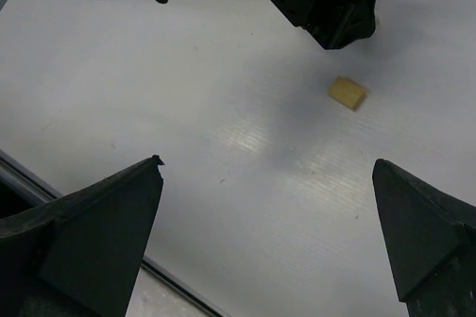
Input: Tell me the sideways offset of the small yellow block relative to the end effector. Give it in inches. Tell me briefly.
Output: 2.9 inches right, approximately.
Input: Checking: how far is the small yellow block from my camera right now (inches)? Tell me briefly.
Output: Close to 14.4 inches.
